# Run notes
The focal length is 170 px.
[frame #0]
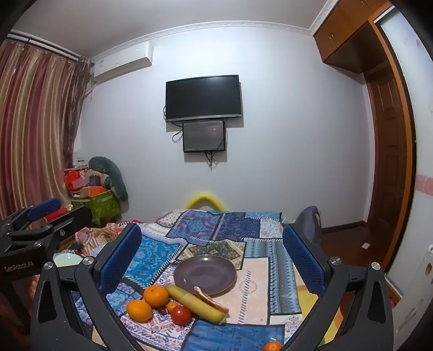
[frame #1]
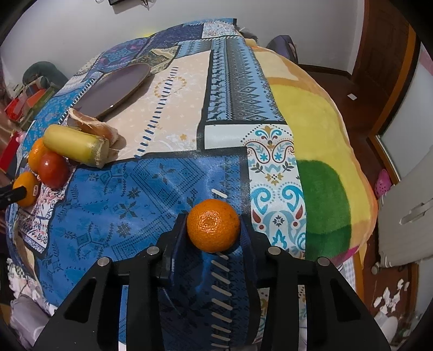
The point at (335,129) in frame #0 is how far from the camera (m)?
1.39
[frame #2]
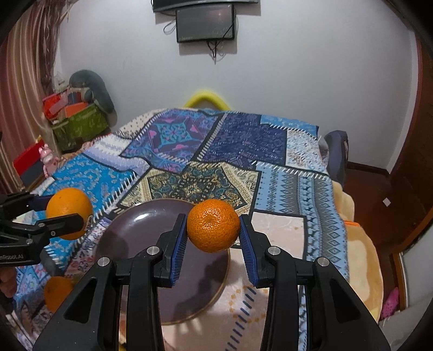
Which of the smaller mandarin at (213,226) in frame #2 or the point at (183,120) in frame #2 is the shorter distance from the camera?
smaller mandarin at (213,226) in frame #2
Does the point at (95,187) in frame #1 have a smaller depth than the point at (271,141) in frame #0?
yes
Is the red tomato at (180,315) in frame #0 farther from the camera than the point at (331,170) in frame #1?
yes
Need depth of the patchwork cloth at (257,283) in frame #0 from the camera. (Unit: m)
0.42
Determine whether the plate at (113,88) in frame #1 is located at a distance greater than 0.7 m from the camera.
no
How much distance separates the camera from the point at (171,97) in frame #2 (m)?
1.20
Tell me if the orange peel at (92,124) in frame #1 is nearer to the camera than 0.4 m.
yes
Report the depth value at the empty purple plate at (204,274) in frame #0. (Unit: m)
0.47
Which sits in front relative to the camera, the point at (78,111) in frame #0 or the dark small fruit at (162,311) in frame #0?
dark small fruit at (162,311) in frame #0
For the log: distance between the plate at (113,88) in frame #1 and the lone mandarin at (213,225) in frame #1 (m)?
0.34
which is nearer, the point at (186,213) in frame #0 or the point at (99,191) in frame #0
point at (186,213) in frame #0
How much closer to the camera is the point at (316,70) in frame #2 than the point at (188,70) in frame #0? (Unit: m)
0.64
